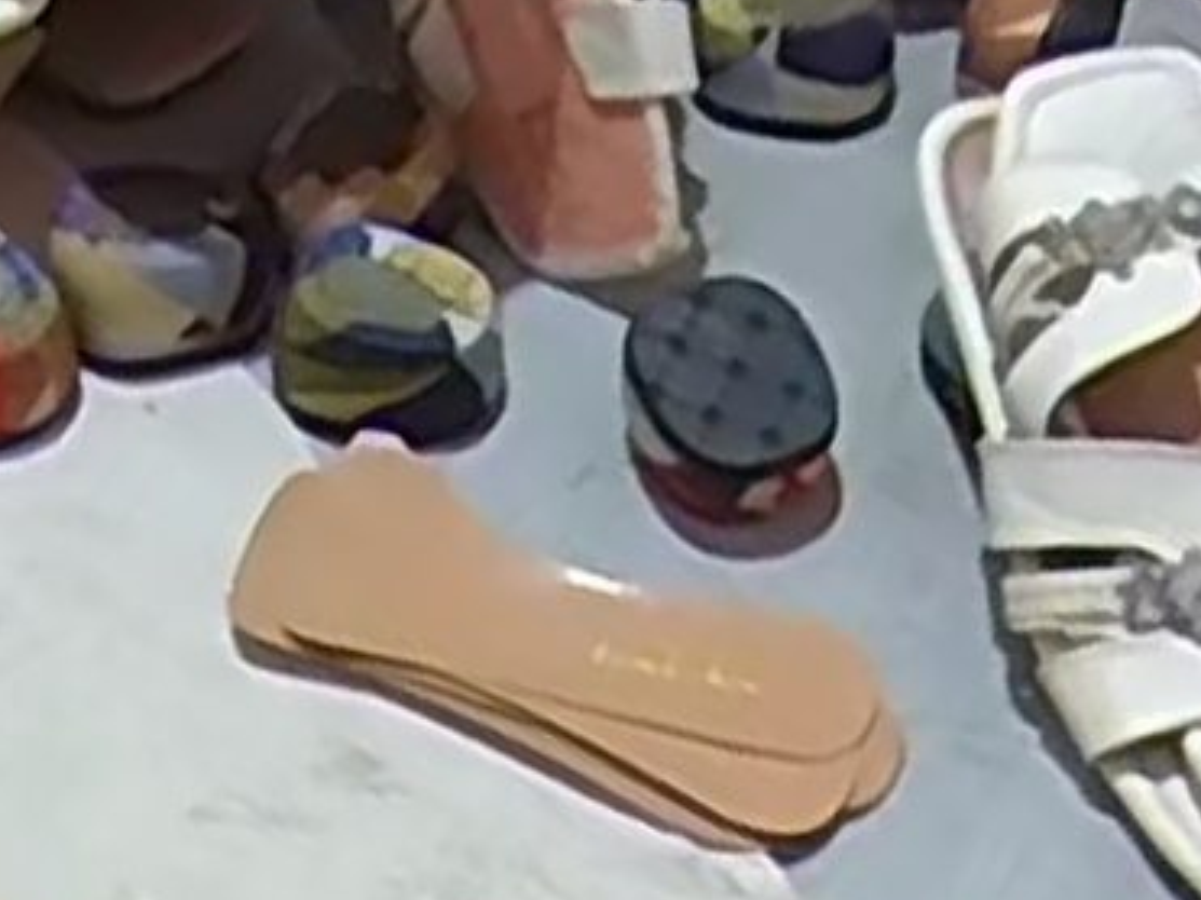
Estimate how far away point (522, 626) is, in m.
0.63
